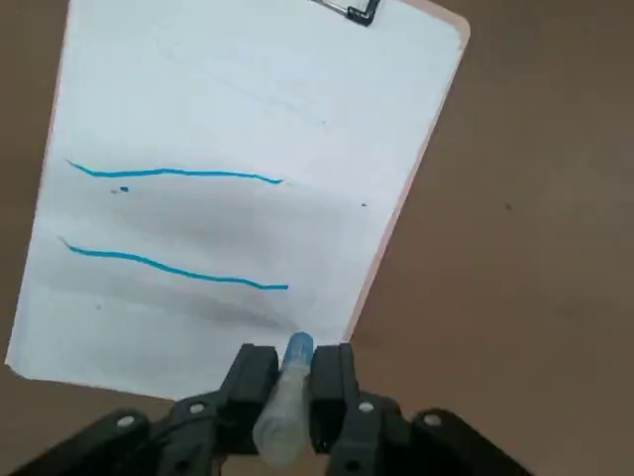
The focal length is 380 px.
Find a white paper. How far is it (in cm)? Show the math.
Location: (238, 120)
Endpoints: (44, 157), (396, 219)
Apparent span = sqrt((396 - 44)^2 + (219 - 157)^2) = 357 px
Physical span: about 22.2 cm
Depth = focal length * physical span / apparent span = 380 * 22.2 / 357 = 23.6 cm
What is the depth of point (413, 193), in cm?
26.8
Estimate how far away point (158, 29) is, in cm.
21.1
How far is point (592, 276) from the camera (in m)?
0.318
